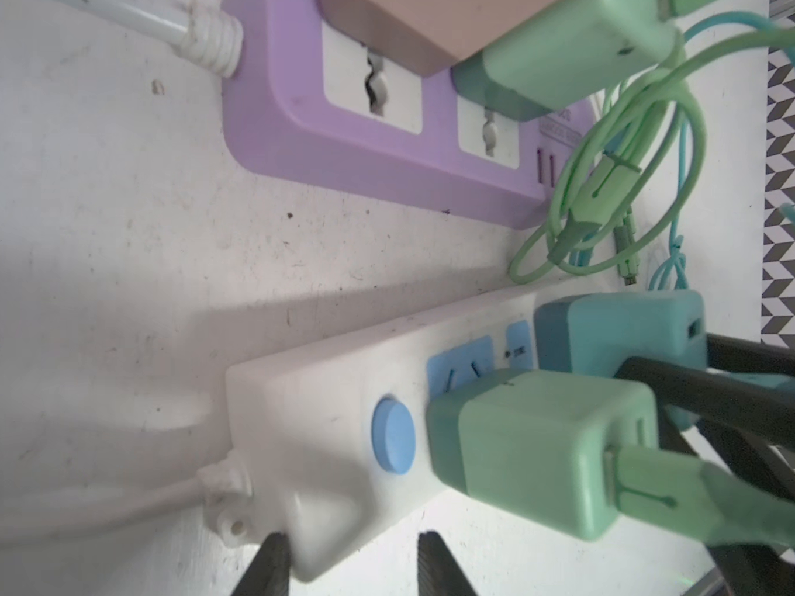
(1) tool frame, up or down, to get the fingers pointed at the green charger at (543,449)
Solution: up
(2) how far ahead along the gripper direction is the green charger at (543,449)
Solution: 0.9 cm
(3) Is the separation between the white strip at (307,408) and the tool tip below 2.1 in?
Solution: yep
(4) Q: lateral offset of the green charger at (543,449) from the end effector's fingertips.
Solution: 4.7 cm right
